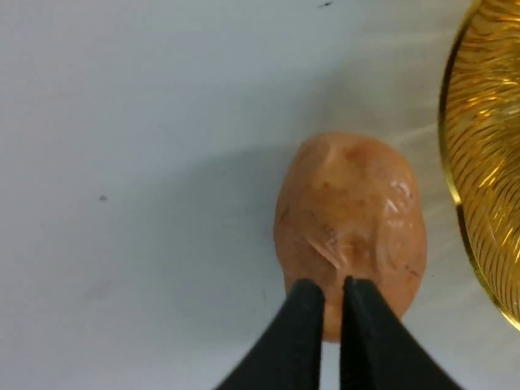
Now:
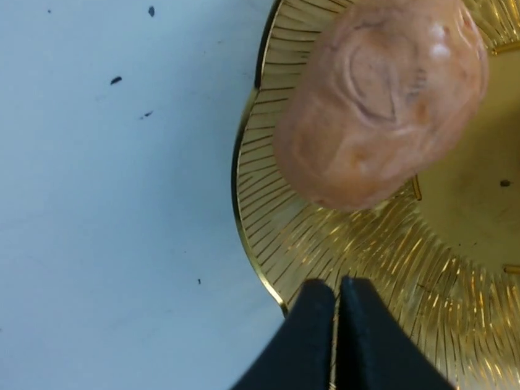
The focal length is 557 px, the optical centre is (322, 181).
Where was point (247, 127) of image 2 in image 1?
[471, 22]
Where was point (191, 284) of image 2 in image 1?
hidden
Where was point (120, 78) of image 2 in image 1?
out of view
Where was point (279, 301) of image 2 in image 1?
[455, 202]
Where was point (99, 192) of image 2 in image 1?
[256, 77]
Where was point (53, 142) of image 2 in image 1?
[219, 16]
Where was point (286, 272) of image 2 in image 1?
[463, 176]
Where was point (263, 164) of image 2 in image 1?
[470, 64]
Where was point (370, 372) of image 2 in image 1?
on the gripper
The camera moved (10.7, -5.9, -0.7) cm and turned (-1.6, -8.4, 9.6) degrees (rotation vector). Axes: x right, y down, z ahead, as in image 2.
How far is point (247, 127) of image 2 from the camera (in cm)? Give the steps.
Match in image 1: (471, 22)
Lens distortion: small
With the camera's turn undone = (471, 22) rotated by (1.6, 8.4, -9.6) degrees = (532, -34)
Disparity in x = 532 - 247 = 285 px
Pixels from centre = 532 - 322 = 210 px
Depth = (focal length * move right - pixels from centre * move ahead) / disparity = (557 * 10.7 - 210 * (-0.7)) / 285 = (5959.9 - (-147)) / 285 = 6106.9 / 285 = 21.4 cm
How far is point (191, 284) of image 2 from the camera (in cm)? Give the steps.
Match in image 1: hidden, so can't triangulate
Depth ~ 27.5 cm
